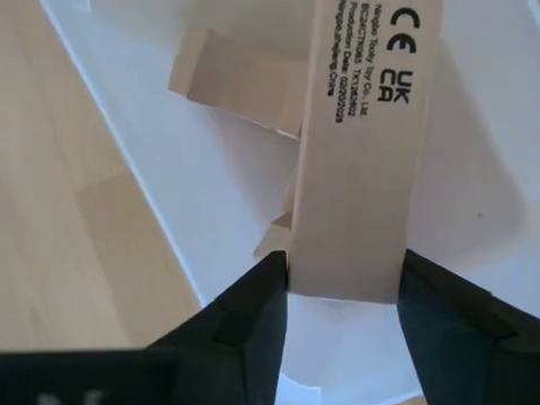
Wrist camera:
What vertical correction in the tool frame aligns the tool tip with the tan block at (359, 149)?
=> up 4 cm
